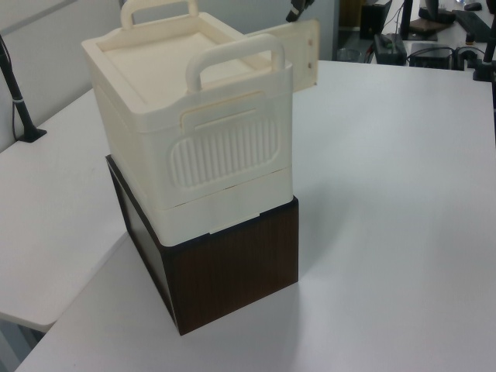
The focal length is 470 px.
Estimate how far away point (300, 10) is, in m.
1.001
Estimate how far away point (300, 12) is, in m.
1.003
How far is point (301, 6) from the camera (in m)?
0.968
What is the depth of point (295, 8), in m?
0.997
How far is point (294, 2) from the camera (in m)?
0.975
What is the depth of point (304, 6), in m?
0.989
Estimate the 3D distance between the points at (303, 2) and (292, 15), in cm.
5.5
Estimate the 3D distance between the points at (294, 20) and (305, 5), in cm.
4.0
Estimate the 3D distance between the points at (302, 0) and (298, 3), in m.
0.028
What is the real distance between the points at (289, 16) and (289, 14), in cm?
0.5
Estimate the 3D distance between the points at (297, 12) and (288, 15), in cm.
2.1
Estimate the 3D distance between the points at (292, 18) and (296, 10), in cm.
1.7
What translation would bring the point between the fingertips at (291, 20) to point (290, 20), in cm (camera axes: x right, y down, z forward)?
-0.2, 0.2, -0.6
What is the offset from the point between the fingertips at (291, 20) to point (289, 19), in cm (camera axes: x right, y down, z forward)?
-0.4, 0.0, -0.6
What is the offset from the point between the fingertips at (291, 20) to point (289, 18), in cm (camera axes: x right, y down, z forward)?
-0.4, 0.1, -1.3
